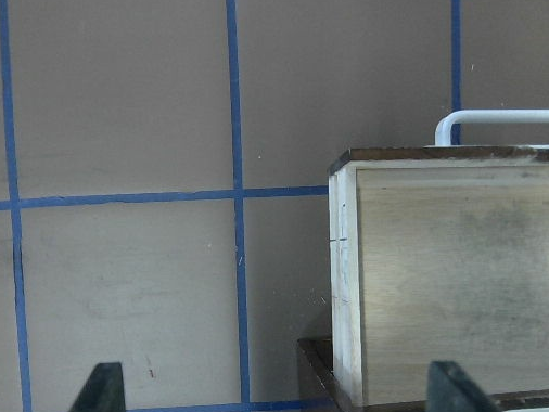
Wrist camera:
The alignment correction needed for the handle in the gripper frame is 0.16m right and 0.09m up.
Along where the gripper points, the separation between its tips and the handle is 0.27m.
